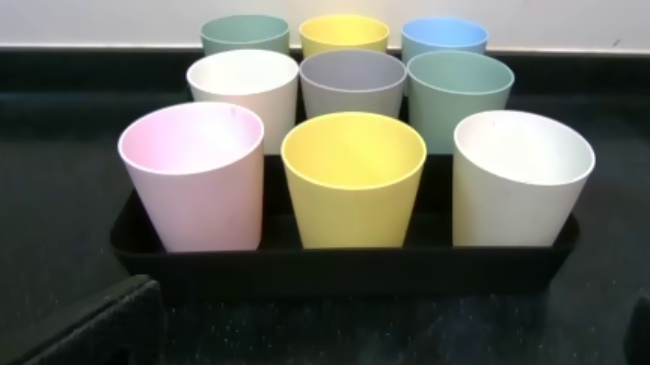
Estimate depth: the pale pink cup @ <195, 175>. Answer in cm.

24.4 centimetres

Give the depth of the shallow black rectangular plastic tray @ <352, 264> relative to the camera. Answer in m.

0.269 metres

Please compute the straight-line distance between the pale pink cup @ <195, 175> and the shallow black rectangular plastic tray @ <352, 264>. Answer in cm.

9.5 centimetres

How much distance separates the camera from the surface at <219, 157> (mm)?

305 millimetres

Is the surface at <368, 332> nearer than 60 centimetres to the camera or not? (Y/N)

Y

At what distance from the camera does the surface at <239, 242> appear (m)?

0.290 metres

